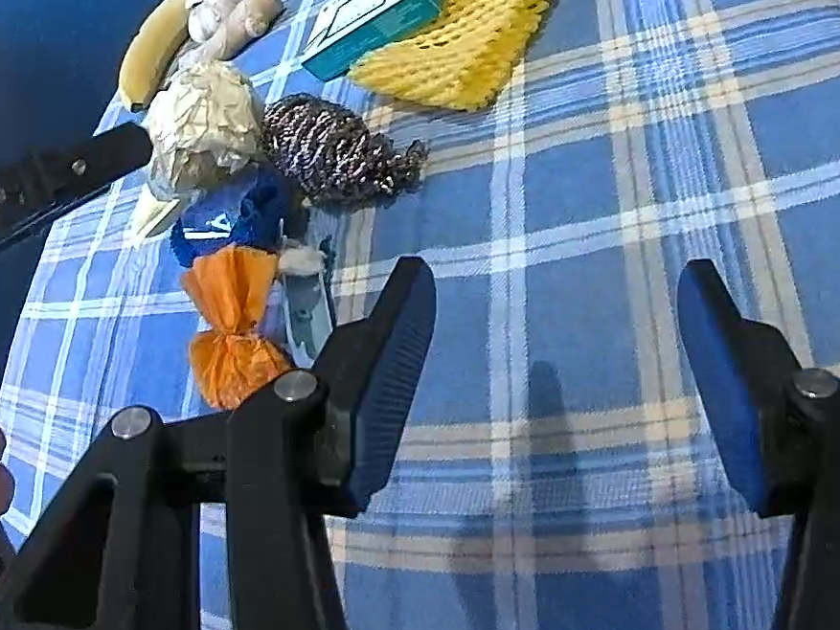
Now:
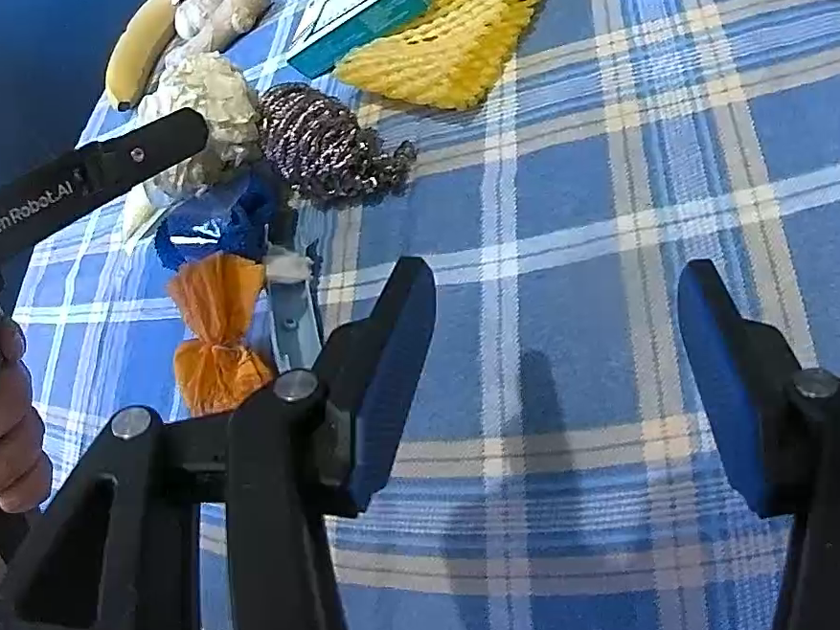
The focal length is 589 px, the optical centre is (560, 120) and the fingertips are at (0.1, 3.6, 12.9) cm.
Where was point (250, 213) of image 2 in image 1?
[260, 206]
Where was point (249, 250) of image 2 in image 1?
[262, 242]
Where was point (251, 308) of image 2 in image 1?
[265, 300]
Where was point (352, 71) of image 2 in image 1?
[366, 74]
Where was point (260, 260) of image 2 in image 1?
[273, 252]
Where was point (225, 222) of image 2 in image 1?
[235, 215]
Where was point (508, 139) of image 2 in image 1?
[516, 139]
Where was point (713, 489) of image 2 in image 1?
[710, 469]
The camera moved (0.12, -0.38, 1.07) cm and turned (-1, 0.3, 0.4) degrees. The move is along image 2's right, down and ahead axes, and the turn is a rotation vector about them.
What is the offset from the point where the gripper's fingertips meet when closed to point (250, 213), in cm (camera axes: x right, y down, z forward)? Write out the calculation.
Match in image 1: (260, 206)
Lens distortion: too large to triangulate
Depth ~ 20.7 cm
Right of the camera ~ -12.2 cm
Down from the camera ~ 3.7 cm
Offset = (right, down, depth) - fingertips = (-12.2, 3.7, 20.7) - (0.1, 3.6, 12.9) = (-12.3, 0.1, 7.8) cm
Would the fingertips close on that exact spot? no
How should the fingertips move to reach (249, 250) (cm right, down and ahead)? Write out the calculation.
Match in image 1: (262, 242)
Lens distortion: too large to triangulate
Depth ~ 19.4 cm
Right of the camera ~ -11.6 cm
Down from the camera ~ 4.8 cm
Offset = (right, down, depth) - fingertips = (-11.6, 4.8, 19.4) - (0.1, 3.6, 12.9) = (-11.7, 1.2, 6.5) cm
Would the fingertips close on that exact spot? no
